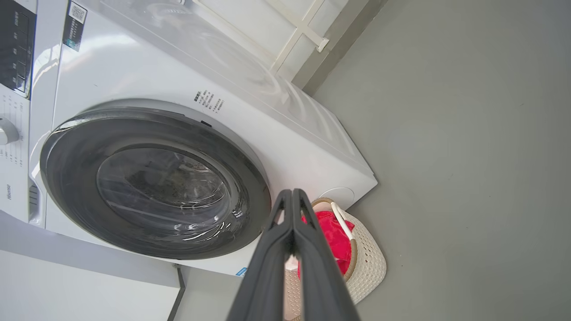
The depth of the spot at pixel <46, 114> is 15.5 in.
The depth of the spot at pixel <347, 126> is 31.3 in.
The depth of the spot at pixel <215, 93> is 15.4 in.
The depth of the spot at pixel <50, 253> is 52.1 in.
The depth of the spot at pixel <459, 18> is 21.7 in.
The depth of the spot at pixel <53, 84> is 14.4 in.
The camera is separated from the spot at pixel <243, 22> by 42.6 in.
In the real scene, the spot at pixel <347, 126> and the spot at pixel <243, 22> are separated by 30.2 in, point to point.
